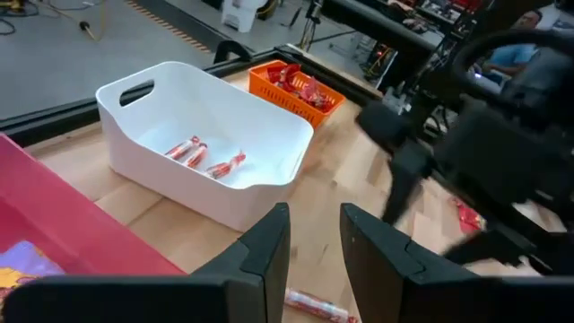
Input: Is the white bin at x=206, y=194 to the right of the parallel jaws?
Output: no
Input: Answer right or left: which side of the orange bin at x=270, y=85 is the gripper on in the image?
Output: right
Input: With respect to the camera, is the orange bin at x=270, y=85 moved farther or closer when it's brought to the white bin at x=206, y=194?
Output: closer
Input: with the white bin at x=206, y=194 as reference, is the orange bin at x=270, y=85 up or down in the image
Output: up
